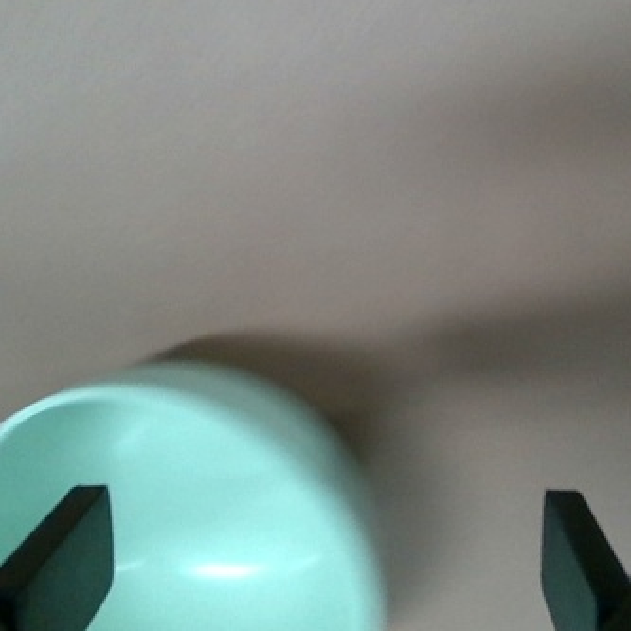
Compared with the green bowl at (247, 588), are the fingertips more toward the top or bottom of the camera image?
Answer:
top
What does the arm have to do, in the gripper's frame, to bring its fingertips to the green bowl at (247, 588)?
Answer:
1.5 in to the left, then 2.9 in down, then 3.5 in forward
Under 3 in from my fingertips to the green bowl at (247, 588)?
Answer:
no
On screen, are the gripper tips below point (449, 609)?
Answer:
no
